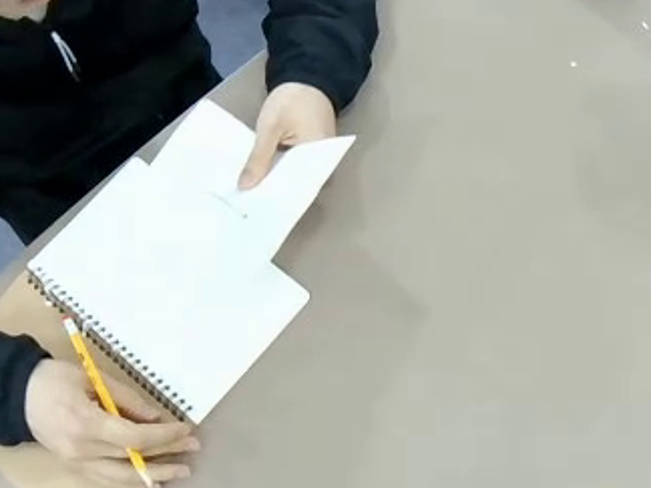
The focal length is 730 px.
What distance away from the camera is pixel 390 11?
0.701 metres

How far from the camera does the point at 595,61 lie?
67.9cm

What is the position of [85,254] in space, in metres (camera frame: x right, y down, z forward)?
(-0.208, 0.006, 0.609)

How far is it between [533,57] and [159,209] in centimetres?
38.4

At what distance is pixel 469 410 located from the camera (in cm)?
55.7

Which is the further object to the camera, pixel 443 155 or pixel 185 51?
pixel 185 51

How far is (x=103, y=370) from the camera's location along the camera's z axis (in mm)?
567

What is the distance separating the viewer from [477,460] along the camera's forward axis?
0.542m

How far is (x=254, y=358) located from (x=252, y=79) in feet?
0.877

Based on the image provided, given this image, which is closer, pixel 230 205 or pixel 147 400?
pixel 147 400

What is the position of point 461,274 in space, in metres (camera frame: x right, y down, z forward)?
(0.113, 0.024, 0.599)

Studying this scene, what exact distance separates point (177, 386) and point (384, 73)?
34.3 cm

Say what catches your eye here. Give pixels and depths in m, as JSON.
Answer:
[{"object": "paper", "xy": [282, 177], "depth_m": 0.578}, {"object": "brown table", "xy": [533, 310], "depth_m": 0.587}, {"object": "yellow pencil", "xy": [101, 394], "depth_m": 0.516}, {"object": "spiral-bound notebook", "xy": [173, 278], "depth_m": 0.599}]

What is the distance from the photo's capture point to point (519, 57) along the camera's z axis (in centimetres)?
68.0

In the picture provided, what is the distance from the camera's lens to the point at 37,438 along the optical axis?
0.519m

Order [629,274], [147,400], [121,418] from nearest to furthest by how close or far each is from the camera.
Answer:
[121,418]
[147,400]
[629,274]

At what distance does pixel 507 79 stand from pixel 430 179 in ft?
0.445

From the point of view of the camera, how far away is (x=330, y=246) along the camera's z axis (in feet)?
2.000
